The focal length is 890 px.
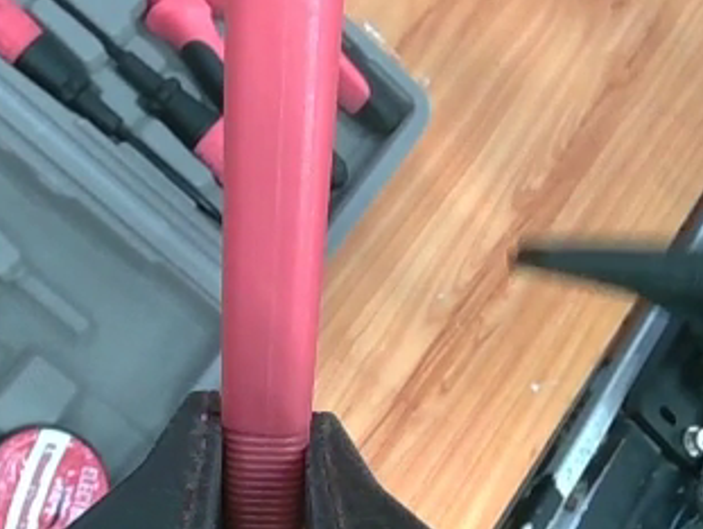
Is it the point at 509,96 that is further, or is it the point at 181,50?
the point at 509,96

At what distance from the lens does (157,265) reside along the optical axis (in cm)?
31.5

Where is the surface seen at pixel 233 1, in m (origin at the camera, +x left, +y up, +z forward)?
(0.015, 0.032, 0.109)

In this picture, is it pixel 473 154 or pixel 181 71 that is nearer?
pixel 181 71

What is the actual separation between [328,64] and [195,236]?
21.2cm

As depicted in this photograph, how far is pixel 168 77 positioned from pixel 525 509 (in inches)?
9.20

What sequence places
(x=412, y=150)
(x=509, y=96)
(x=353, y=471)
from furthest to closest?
(x=509, y=96)
(x=412, y=150)
(x=353, y=471)

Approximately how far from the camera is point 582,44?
0.465 metres

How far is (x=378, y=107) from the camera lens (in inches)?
14.56

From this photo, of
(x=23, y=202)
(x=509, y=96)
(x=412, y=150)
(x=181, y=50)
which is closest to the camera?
(x=23, y=202)

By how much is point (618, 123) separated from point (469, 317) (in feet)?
0.475

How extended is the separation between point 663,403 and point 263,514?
1.109 ft

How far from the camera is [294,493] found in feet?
0.398

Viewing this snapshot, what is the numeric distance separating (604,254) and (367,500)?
0.232 ft

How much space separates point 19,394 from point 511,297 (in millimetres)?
220

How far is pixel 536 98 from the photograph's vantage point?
17.40 inches

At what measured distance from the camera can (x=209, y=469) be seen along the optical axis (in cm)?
10.7

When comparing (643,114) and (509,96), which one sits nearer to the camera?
(509,96)

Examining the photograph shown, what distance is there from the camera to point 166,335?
0.319 meters

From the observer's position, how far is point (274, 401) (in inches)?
4.63

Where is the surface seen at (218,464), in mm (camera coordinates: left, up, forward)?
(17, -25, 110)

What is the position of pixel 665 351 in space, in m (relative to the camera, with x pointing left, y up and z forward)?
(-0.147, -0.041, 0.427)

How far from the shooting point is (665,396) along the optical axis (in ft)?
1.379
